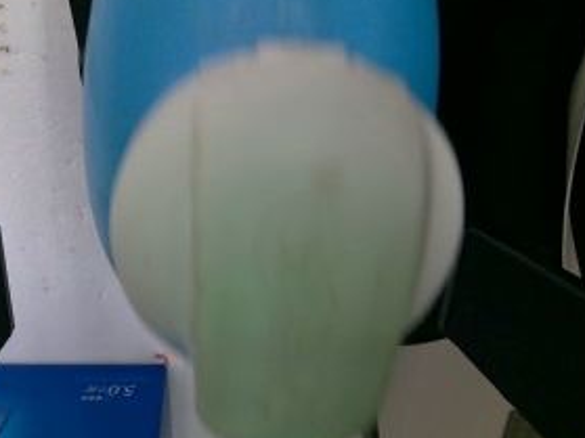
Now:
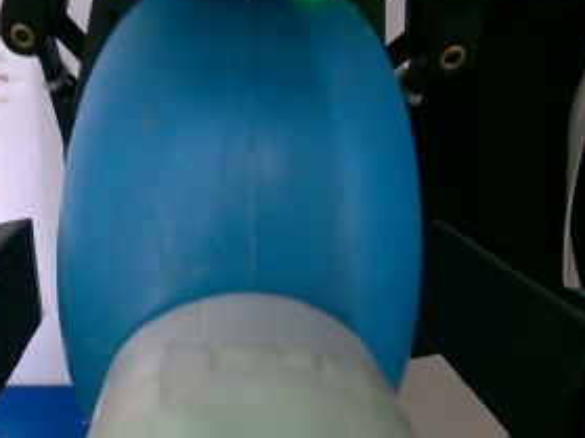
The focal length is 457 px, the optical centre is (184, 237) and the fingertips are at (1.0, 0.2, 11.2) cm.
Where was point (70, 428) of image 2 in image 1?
[70, 404]
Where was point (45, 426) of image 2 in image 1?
[44, 401]
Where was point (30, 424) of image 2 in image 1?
[29, 399]
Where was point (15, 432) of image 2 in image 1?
[14, 407]
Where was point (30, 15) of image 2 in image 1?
out of view
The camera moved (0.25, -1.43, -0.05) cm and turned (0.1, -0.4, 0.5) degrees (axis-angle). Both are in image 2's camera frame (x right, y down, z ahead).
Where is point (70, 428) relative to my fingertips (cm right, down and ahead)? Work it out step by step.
In image 1: (70, 404)
Lens distortion: small
With the camera's turn undone = (70, 404) rotated by (-0.1, 0.4, -0.5) degrees = (75, 406)
Parallax in y = 406 − 428 = -22 px
Pixels from centre = 406 − 237 = 169 px
Depth = (focal length × move down − pixels from centre × move ahead) ÷ parallax = (457 × (-1.43) − 169 × (-0.05)) ÷ (-22) = (-653.51 − (-8.45)) ÷ (-22) = -645.06 ÷ (-22) = 29.3 cm
Right of the camera = (x − centre x) × depth ÷ focal length = (70 − 184) × 29.3 ÷ 457 = -7.3 cm
Down from the camera = (y − centre y) × depth ÷ focal length = (428 − 237) × 29.3 ÷ 457 = 12.2 cm
From the fingertips = (right, down, depth) − fingertips = (-7.3, 12.2, 29.3) − (1.0, 0.2, 11.2) = (-8.3, 12.0, 18.1) cm
Would the fingertips close on that exact spot? no
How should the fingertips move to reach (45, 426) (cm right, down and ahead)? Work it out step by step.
In image 1: (44, 401)
Lens distortion: small
With the camera's turn undone = (44, 401) rotated by (-0.1, 0.4, -0.5) degrees = (49, 403)
Parallax in y = 403 − 426 = -23 px
Pixels from centre = 403 − 237 = 166 px
Depth = (focal length × move down − pixels from centre × move ahead) ÷ parallax = (457 × (-1.43) − 166 × (-0.05)) ÷ (-23) = (-653.51 − (-8.3)) ÷ (-23) = -645.21 ÷ (-23) = 28.1 cm
Right of the camera ≈ -8.7 cm
Down from the camera ≈ 11.8 cm
From the fingertips = (right, down, depth) − fingertips = (-8.7, 11.8, 28.1) − (1.0, 0.2, 11.2) = (-9.7, 11.6, 16.9) cm
Would the fingertips close on that exact spot? no
